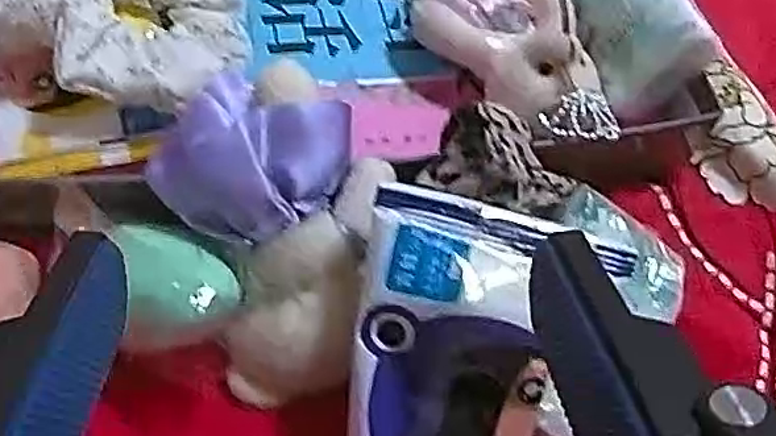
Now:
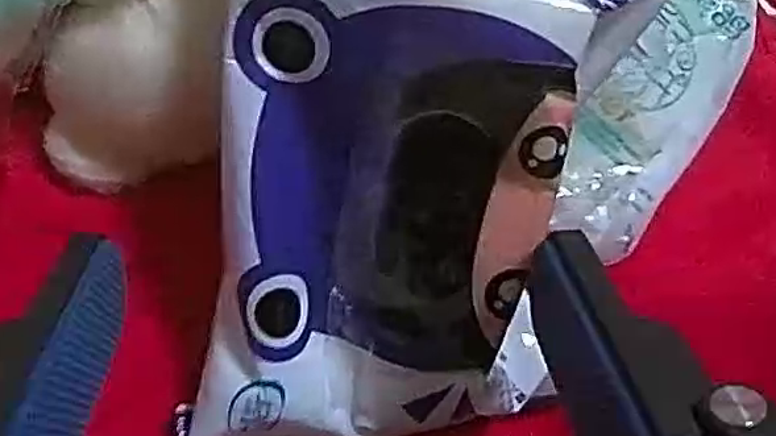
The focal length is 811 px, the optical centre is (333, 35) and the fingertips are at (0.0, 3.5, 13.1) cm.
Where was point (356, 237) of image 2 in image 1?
out of view
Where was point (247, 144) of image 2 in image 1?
[366, 385]
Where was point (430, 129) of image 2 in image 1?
[467, 378]
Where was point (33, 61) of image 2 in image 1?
[221, 330]
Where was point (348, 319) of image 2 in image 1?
out of view
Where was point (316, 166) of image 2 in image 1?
[403, 398]
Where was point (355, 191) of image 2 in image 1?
[424, 412]
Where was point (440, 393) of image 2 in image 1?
out of view
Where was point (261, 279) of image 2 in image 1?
out of view
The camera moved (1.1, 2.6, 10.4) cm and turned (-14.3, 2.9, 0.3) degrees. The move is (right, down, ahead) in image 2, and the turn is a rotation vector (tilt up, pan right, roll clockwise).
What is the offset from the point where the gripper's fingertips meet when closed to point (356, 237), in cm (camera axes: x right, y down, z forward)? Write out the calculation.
Match in image 1: out of view, so can't triangulate
Depth by eye ~ 12.5 cm
Right of the camera = (x - centre x) * depth / focal length = (356 - 333) * 12.5 / 811 = 0.4 cm
Down from the camera = (y - centre y) * depth / focal length = (237 - 35) * 12.5 / 811 = 3.1 cm
From the fingertips = (right, down, depth) - fingertips = (0.4, 3.1, 12.5) - (0.0, 3.5, 13.1) = (0.4, -0.4, -0.6) cm
Between the fingers? yes
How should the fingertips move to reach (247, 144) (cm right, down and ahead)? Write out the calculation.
Match in image 1: (366, 385)
Lens distortion: large, but it has little effect on this depth
Corrected for the turn = (366, 385) rotated by (14.3, -2.9, -0.3) degrees = (325, 164)
Disparity in x = 325 - 247 = 78 px
Pixels from centre = 325 - 333 = -8 px
Depth = (focal length * move right - pixels from centre * move ahead) / disparity = (811 * 1.1 - (-8) * 10.4) / 78 = (892.1 - (-83.2)) / 78 = 975.3 / 78 = 12.5 cm
Right of the camera = (x - centre x) * depth / focal length = (247 - 333) * 12.5 / 811 = -1.3 cm
Down from the camera = (y - centre y) * depth / focal length = (144 - 35) * 12.5 / 811 = 1.7 cm
From the fingertips = (right, down, depth) - fingertips = (-1.3, 1.7, 12.5) - (0.0, 3.5, 13.1) = (-1.3, -1.8, -0.6) cm
Between the fingers? no
